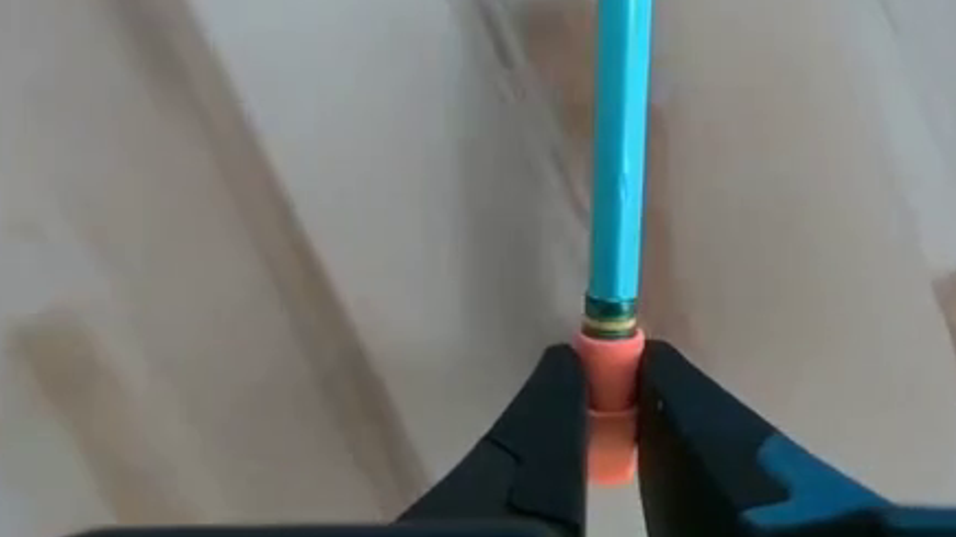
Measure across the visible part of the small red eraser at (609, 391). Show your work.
True size ≈ 2.1 cm
Edges: (609, 340), (609, 483)
Apparent size = 483 − 340 = 143 px
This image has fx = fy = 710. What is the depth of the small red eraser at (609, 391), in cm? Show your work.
Distance = focal length × true size ÷ apparent size = 710 × 2.1 ÷ 143 = 10.4 cm
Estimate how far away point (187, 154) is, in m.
0.113
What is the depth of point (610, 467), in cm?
10.0
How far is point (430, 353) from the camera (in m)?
0.120
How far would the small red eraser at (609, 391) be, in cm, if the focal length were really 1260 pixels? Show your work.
Distance = focal length × true size ÷ apparent size = 1260 × 2.1 ÷ 143 = 18.5 cm
